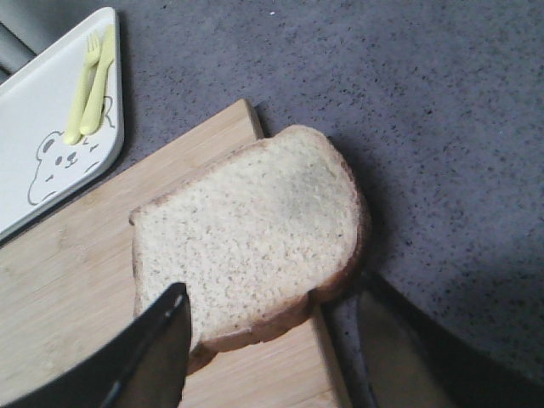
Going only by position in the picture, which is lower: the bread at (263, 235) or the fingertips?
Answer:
The fingertips.
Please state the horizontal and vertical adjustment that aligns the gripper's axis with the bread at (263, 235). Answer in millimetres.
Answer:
7 mm left, 24 mm down.
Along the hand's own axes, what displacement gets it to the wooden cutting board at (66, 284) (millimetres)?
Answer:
148 mm left, 94 mm down, 159 mm forward.
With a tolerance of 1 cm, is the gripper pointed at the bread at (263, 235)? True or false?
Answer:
False.
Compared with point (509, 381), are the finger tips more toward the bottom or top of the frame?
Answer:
Top.
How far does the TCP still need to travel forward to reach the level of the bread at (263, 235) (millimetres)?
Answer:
94 mm.
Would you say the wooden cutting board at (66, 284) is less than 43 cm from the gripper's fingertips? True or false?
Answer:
True.
